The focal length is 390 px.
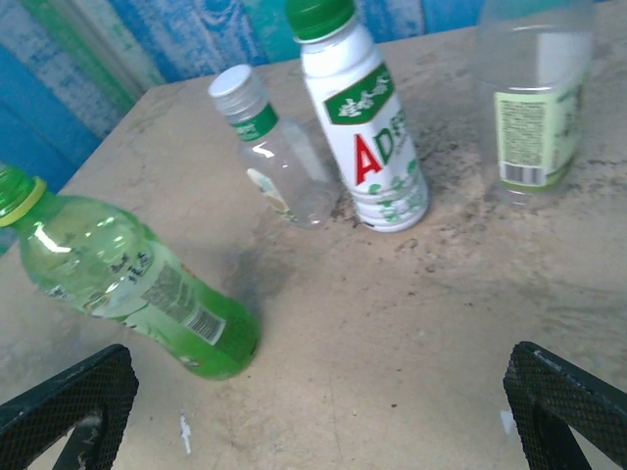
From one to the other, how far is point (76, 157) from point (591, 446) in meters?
0.903

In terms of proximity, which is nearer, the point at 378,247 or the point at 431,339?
the point at 431,339

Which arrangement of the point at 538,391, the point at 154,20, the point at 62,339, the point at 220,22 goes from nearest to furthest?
1. the point at 538,391
2. the point at 62,339
3. the point at 220,22
4. the point at 154,20

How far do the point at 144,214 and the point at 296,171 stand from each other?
0.299 metres

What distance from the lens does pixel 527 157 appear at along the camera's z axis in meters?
0.262

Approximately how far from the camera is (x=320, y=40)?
227 millimetres

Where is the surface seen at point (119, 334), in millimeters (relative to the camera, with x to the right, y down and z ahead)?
(-211, 110, 413)

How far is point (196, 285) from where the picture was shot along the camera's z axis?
0.276 metres

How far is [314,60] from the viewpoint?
9.36 inches

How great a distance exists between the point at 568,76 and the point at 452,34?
0.340 m

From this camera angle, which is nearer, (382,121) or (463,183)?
(382,121)

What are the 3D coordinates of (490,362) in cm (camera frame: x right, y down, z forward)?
(11.8, 8.7, 25.5)

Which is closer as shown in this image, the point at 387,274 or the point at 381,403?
the point at 381,403

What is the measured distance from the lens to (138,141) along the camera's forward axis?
27.49 inches

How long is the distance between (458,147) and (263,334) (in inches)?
10.31

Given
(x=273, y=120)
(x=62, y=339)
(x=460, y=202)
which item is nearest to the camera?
(x=273, y=120)

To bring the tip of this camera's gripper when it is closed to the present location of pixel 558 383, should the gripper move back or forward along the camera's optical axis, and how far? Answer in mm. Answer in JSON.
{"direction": "back", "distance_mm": 21}

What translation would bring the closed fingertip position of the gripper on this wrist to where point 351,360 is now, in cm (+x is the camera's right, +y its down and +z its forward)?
(2.7, 6.6, 19.8)

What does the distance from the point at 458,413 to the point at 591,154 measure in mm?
241

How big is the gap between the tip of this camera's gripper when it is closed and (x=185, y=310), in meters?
0.193

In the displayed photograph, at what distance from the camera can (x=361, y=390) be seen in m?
0.278

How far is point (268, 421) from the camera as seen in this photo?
0.291 meters

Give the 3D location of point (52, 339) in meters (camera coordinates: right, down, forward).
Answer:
(-0.311, 0.127, 0.453)

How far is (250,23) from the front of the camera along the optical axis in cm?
64.8

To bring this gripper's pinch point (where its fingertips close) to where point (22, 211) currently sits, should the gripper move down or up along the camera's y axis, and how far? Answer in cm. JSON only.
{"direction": "up", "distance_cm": 4.4}

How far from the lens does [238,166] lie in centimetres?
51.7

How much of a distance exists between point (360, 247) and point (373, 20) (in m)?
0.389
